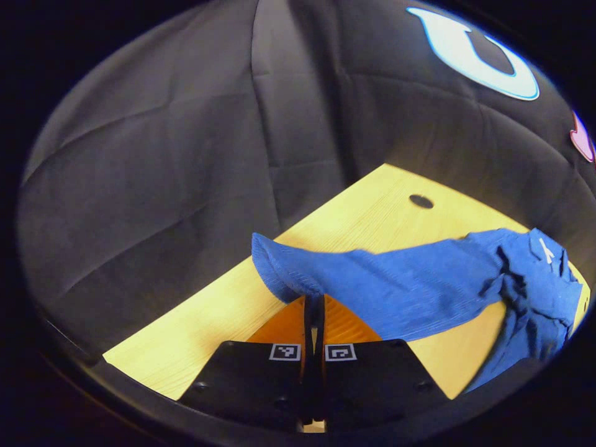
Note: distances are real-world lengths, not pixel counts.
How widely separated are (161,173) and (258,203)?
27.7 cm

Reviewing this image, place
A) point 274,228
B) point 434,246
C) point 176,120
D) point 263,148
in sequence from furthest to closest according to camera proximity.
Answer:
point 274,228 → point 263,148 → point 176,120 → point 434,246

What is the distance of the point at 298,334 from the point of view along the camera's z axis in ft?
0.28

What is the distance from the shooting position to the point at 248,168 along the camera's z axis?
0.47m

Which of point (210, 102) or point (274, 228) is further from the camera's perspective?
point (274, 228)

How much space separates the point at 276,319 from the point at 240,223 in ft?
1.51

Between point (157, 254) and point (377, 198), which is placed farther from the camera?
point (157, 254)

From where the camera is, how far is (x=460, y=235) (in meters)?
0.24

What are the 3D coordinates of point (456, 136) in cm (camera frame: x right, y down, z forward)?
(32.8, -21.3, 27.9)

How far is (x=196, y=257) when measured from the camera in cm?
48.8

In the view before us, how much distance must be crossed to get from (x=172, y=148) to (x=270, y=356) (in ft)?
1.46

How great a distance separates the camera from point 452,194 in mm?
347

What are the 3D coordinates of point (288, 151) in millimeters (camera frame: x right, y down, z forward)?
(-26, -219, 498)

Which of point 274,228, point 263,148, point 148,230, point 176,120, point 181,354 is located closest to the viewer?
point 181,354

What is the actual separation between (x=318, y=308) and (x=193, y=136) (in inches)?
17.09

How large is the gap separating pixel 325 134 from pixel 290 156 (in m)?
0.12

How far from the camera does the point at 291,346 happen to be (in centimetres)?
7.1

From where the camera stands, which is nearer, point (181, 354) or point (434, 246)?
point (181, 354)

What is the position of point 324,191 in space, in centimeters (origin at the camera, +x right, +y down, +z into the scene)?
(8.3, -11.6, 61.9)

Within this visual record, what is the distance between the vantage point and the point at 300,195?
1.957 ft

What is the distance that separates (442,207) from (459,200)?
83mm

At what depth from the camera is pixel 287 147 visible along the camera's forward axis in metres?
0.49

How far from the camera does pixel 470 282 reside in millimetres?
164
